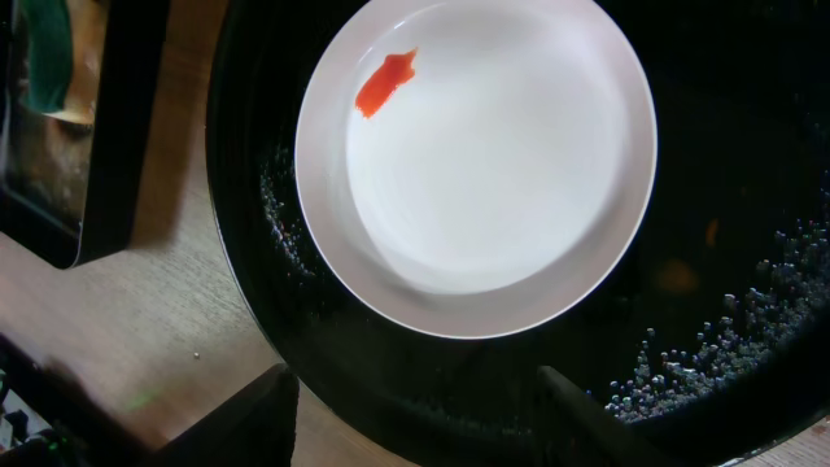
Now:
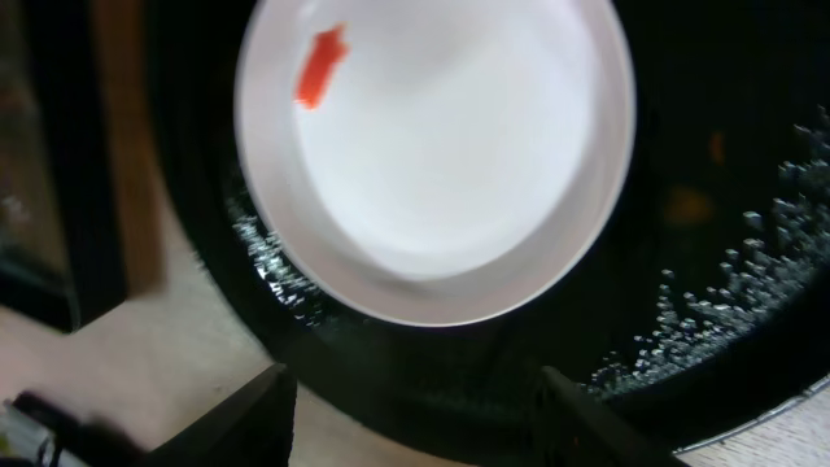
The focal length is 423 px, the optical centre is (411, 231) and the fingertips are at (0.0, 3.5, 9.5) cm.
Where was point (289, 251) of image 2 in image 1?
[313, 242]
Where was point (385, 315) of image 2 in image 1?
[391, 318]
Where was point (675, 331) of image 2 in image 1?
[645, 383]
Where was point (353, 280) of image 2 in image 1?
[367, 280]
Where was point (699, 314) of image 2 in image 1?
[669, 372]
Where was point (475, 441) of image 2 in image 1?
[445, 453]
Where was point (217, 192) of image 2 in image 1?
[254, 171]
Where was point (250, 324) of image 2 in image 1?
[253, 302]
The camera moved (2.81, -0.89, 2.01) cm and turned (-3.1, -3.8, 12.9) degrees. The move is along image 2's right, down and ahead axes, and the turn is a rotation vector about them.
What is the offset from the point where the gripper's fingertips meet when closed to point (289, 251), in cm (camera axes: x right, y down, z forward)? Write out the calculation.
Match in image 1: (313, 242)
Lens distortion: small
With the camera's turn undone = (313, 242) rotated by (3.1, 3.8, -12.9) degrees = (344, 237)
Disparity in x = 344 - 289 = 55 px
Pixels from centre = 344 - 411 = -67 px
Depth = (focal length * move right - pixels from centre * move ahead) / disparity = (423 * 2.81 - (-67) * 2.01) / 55 = (1188.63 - (-134.67)) / 55 = 1323.3 / 55 = 24.1 cm
Right of the camera = (x - centre x) * depth / focal length = (289 - 411) * 24.1 / 423 = -7.0 cm
Down from the camera = (y - centre y) * depth / focal length = (251 - 231) * 24.1 / 423 = 1.1 cm
From the fingertips = (right, down, depth) - fingertips = (-7.0, 1.1, 24.1) - (0.0, 3.5, 9.5) = (-7.0, -2.4, 14.6) cm
Between the fingers? no
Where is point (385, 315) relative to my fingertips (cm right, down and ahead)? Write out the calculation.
Match in image 1: (391, 318)
Lens distortion: small
With the camera's turn undone = (391, 318) rotated by (3.1, 3.8, -12.9) degrees = (436, 294)
Disparity in x = 436 - 385 = 51 px
Pixels from centre = 436 - 411 = 25 px
Depth = (focal length * move right - pixels from centre * move ahead) / disparity = (423 * 2.81 - 25 * 2.01) / 51 = (1188.63 - 50.25) / 51 = 1138.38 / 51 = 22.3 cm
Right of the camera = (x - centre x) * depth / focal length = (385 - 411) * 22.3 / 423 = -1.4 cm
Down from the camera = (y - centre y) * depth / focal length = (315 - 231) * 22.3 / 423 = 4.4 cm
From the fingertips = (right, down, depth) - fingertips = (-1.4, 4.4, 22.3) - (0.0, 3.5, 9.5) = (-1.4, 0.9, 12.8) cm
Between the fingers? no
